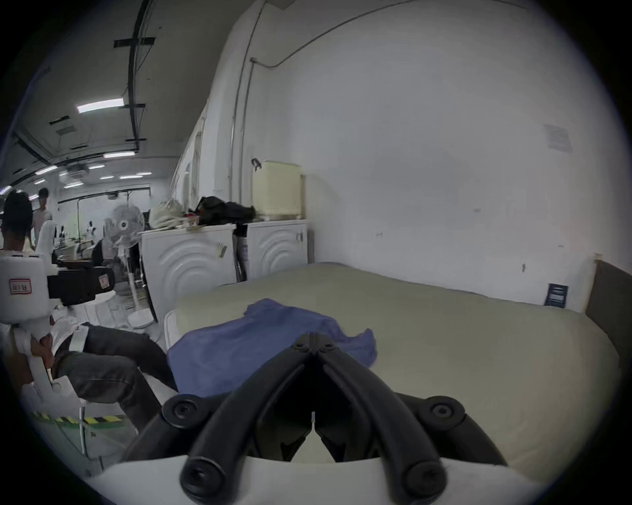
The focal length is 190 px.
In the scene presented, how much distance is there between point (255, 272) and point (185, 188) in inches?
115.71

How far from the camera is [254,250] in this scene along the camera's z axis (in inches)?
47.47

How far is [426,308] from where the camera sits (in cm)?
69.7

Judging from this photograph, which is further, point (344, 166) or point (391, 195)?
point (344, 166)

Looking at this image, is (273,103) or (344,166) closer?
(344,166)

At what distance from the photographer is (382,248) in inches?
48.99

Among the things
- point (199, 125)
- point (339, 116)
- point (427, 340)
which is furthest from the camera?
point (199, 125)

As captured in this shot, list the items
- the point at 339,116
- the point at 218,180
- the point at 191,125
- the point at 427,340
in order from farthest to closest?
the point at 191,125
the point at 218,180
the point at 339,116
the point at 427,340

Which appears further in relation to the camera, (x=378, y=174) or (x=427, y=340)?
(x=378, y=174)

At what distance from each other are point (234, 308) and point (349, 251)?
980 millimetres

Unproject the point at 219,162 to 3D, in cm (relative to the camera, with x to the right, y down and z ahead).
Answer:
(-104.2, -97.4, 169.4)

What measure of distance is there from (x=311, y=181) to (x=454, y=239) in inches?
49.84

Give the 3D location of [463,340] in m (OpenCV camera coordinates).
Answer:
(0.484, 0.289, 0.443)

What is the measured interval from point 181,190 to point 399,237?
4082 millimetres

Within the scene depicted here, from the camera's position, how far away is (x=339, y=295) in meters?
0.872

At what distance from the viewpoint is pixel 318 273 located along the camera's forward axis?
1.217m

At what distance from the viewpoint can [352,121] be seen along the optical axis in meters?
1.229

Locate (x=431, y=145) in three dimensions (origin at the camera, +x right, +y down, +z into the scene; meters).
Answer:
(0.712, -0.662, 0.889)

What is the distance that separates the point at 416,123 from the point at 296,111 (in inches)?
51.40

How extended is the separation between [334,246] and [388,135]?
96.9 centimetres

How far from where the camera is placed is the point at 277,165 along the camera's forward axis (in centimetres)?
139.8

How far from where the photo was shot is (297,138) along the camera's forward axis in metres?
1.674

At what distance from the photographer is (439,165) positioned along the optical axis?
2.908 feet
